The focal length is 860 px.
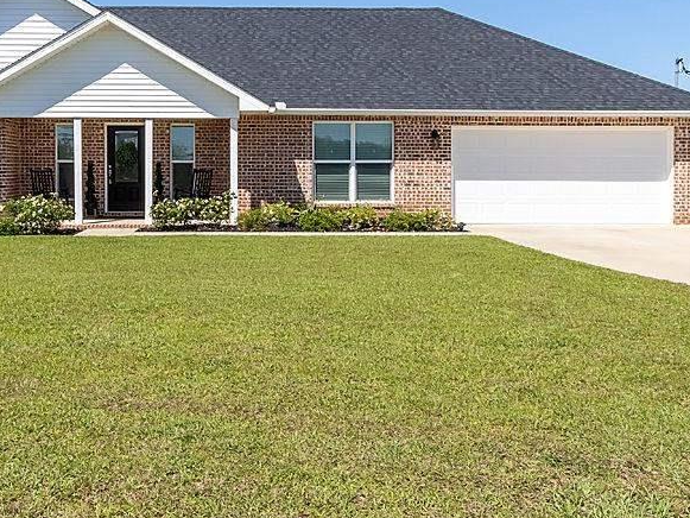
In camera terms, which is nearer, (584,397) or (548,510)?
(548,510)

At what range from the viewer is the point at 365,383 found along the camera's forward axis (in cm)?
558

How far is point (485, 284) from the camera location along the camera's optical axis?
996 centimetres

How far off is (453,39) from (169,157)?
27.5ft

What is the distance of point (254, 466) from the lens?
4.05m

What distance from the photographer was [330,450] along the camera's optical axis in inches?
170

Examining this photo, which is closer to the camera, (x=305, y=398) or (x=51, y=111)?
(x=305, y=398)

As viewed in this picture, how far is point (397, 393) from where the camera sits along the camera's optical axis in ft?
17.6

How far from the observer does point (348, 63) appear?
2069 centimetres

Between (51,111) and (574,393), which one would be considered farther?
(51,111)

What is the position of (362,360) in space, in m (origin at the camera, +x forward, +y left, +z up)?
(6.18, -0.11, -0.72)

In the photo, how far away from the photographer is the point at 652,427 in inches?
190

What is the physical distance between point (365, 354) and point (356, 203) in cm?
1279

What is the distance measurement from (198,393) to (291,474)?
142cm

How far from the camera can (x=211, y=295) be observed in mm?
8883

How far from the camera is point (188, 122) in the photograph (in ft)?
62.8

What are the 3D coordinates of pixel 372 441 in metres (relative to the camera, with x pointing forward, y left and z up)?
(4.48, -0.13, -0.94)

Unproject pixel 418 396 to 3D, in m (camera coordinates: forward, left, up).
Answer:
(5.33, -0.44, -0.83)

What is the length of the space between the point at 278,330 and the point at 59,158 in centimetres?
1364

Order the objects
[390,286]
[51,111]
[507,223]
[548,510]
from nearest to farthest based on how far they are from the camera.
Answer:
[548,510] → [390,286] → [51,111] → [507,223]

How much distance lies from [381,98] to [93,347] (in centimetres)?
1359

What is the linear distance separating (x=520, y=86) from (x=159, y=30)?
30.7 feet

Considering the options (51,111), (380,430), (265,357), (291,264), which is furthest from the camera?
(51,111)
